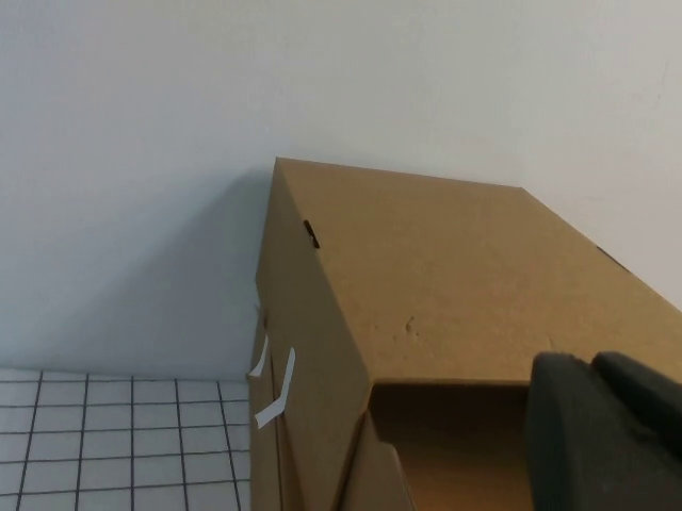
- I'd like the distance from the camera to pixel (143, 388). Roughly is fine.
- 74 cm
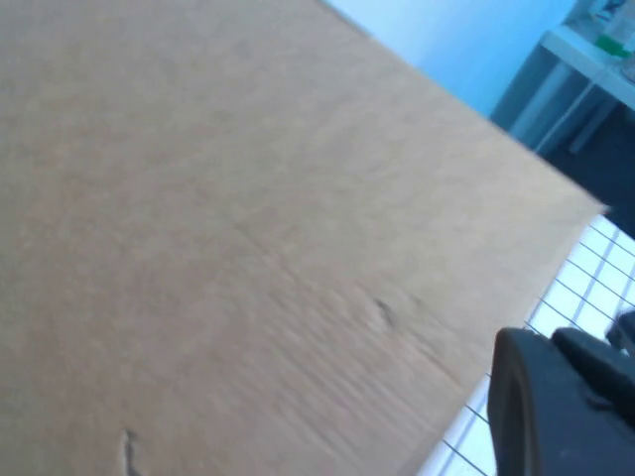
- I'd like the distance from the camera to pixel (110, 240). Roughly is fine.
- 20 cm
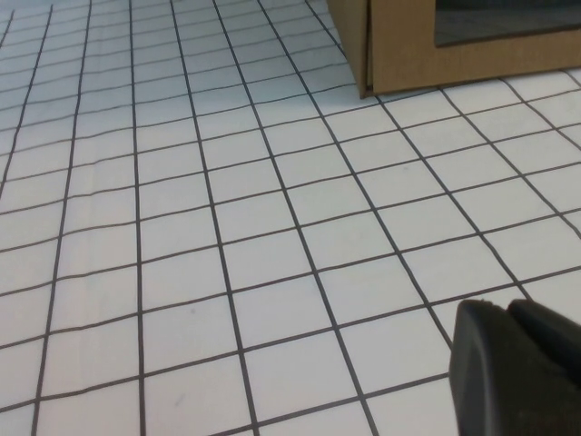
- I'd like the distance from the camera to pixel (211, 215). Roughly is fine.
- 35 cm
